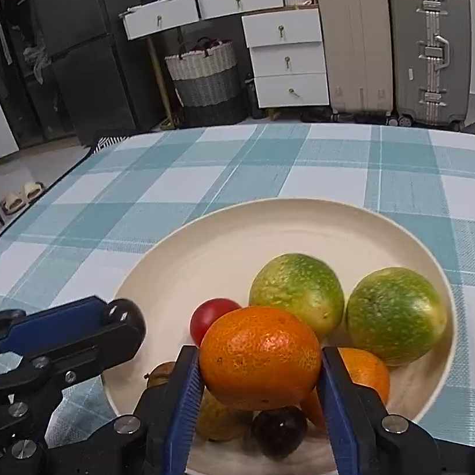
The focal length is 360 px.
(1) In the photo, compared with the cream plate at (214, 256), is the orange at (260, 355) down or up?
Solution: down
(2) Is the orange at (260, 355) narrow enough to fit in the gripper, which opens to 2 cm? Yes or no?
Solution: no
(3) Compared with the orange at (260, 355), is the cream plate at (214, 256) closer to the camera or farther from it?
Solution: farther
